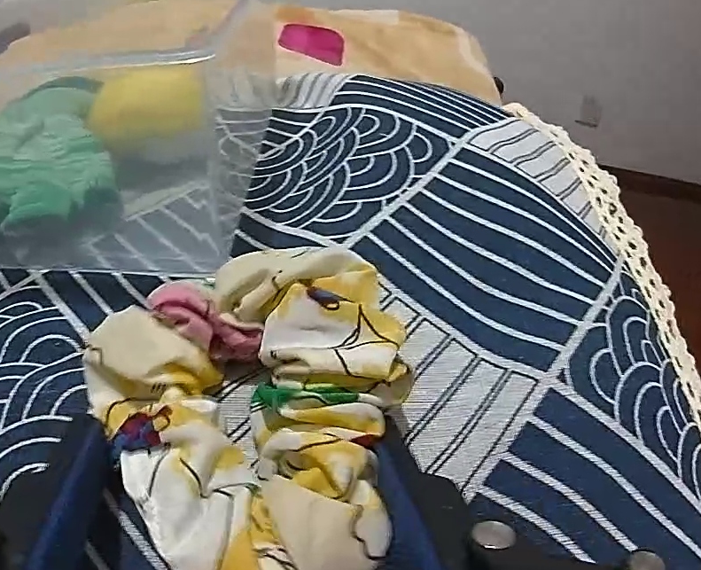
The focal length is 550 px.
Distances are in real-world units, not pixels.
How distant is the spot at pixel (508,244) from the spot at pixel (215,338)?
About 9.7 cm.

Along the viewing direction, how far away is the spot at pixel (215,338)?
About 12.8 cm.

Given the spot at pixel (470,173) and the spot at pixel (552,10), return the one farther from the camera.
The spot at pixel (552,10).

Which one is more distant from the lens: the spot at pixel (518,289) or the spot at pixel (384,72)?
The spot at pixel (384,72).

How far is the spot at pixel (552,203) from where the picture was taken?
About 18.6 cm.

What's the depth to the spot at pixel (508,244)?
About 17.1 cm.

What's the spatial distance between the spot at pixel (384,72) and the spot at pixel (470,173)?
About 53.0 cm.

